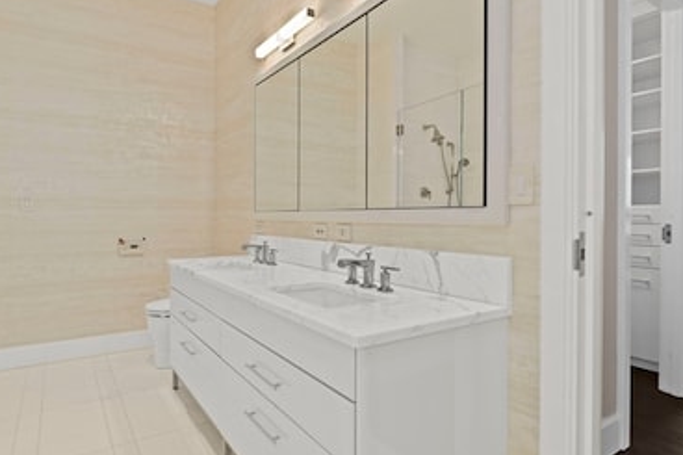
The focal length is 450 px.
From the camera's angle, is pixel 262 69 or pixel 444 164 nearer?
pixel 444 164

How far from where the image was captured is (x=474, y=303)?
136 cm

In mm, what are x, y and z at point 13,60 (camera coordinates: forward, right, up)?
(2730, -2119, 1076)

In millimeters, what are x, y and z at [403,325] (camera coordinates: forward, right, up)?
(1071, 139, -231)

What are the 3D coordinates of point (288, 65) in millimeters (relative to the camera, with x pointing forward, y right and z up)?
(2500, -311, 902)

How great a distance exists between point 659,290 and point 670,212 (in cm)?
46

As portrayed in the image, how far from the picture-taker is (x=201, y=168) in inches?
137

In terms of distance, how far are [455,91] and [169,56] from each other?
261cm

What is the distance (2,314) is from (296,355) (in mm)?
2558

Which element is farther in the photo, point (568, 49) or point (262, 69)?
point (262, 69)

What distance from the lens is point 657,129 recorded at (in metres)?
3.02

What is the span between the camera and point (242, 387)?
1.52m

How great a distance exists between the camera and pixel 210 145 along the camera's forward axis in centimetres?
353

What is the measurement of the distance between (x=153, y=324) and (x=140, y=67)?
1.86 meters

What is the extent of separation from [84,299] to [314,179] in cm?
194

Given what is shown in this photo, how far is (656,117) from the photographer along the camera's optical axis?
10.2 feet

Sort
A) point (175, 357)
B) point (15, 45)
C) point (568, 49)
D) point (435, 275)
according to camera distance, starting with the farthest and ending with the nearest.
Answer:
point (15, 45) > point (175, 357) > point (435, 275) > point (568, 49)

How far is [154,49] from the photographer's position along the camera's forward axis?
326cm

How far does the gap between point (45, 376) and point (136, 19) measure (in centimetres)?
253

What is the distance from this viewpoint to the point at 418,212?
165 cm

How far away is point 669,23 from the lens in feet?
8.30

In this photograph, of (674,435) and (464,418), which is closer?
(464,418)

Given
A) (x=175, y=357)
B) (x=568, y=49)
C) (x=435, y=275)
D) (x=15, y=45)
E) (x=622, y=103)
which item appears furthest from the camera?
(x=15, y=45)
